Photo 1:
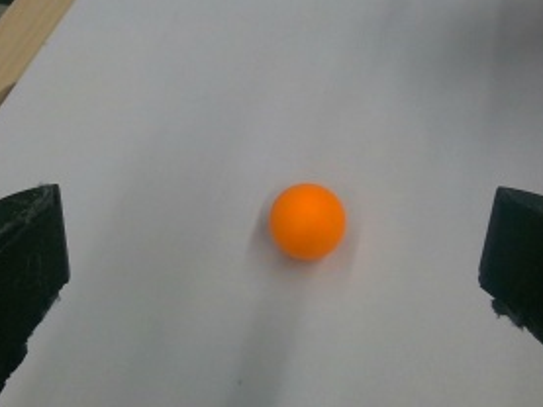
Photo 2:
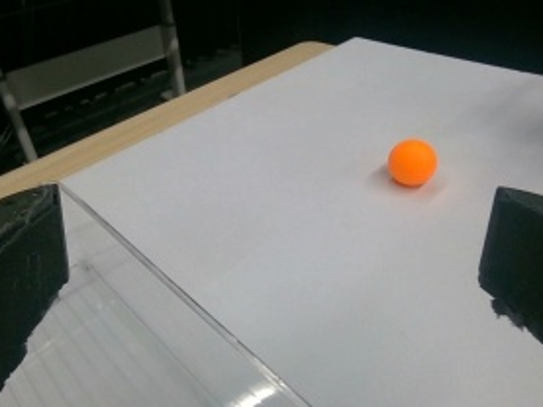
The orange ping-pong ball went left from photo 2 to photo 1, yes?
yes
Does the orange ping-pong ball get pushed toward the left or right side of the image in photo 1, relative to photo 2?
left
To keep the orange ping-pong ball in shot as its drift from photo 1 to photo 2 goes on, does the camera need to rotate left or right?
right
